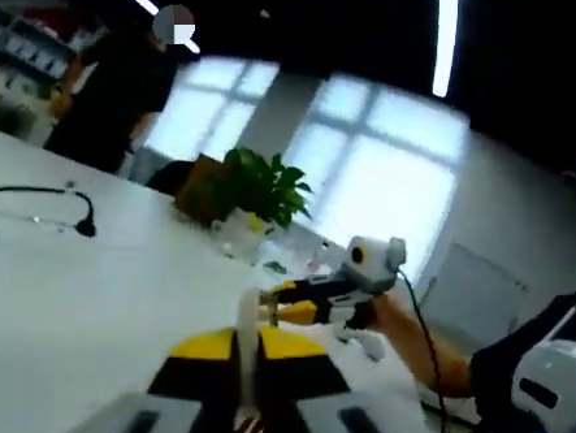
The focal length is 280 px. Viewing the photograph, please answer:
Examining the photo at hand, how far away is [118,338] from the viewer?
199 mm

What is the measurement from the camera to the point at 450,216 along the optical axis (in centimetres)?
226.6

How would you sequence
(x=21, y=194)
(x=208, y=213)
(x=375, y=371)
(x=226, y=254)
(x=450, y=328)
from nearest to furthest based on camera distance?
(x=21, y=194) → (x=375, y=371) → (x=226, y=254) → (x=208, y=213) → (x=450, y=328)

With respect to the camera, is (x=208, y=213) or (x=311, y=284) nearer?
(x=311, y=284)

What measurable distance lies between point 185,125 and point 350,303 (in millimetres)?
3747

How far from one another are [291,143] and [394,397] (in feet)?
9.105

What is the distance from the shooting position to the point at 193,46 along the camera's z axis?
127.70 inches

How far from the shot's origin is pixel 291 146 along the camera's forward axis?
2.907 metres

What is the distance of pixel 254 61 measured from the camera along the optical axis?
3.318 m

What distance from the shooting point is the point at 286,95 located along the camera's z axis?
3043 mm

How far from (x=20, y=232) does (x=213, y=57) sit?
427.1 cm

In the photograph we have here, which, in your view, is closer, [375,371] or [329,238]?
[375,371]

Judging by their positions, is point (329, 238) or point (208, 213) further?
point (329, 238)

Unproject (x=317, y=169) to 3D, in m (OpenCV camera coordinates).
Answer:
(0.312, -0.477, 2.771)

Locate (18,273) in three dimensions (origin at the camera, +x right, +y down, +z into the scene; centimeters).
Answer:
(-25.6, 6.0, 16.2)

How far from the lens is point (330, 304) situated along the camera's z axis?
32.9 cm

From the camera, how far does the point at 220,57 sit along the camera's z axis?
11.680 feet

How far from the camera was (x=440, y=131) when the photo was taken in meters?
2.433

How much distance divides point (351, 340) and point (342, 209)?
83.02 inches

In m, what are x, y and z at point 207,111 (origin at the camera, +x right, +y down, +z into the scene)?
(-1.066, -1.435, 3.396)

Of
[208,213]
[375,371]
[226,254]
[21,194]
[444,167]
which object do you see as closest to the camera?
[21,194]

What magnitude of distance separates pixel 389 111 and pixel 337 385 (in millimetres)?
3024

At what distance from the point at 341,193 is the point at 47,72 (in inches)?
177.38
